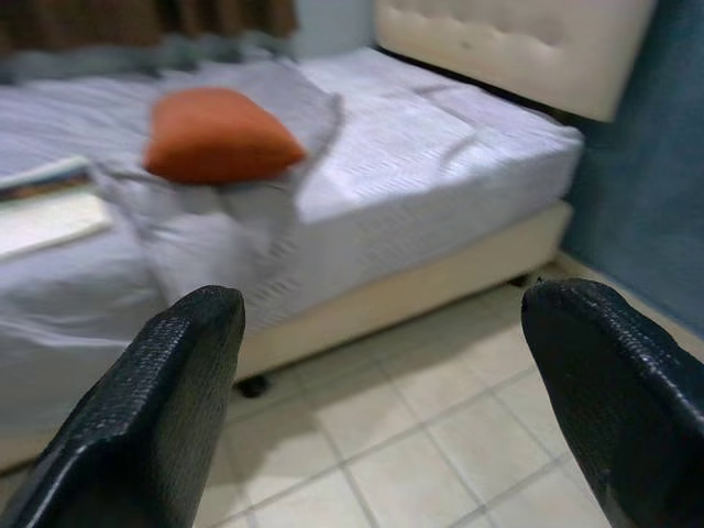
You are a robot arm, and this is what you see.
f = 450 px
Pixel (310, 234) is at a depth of 0.783 m.
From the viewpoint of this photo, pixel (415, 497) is 0.820 m away.
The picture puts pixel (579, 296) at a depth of 0.082 m.
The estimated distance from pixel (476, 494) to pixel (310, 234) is 0.569 m.
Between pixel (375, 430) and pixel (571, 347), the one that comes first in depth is pixel (571, 347).
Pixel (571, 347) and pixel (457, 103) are 1.176 m apart.
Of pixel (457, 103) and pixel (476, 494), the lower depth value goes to pixel (476, 494).
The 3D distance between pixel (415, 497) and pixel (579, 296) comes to 0.854 m.
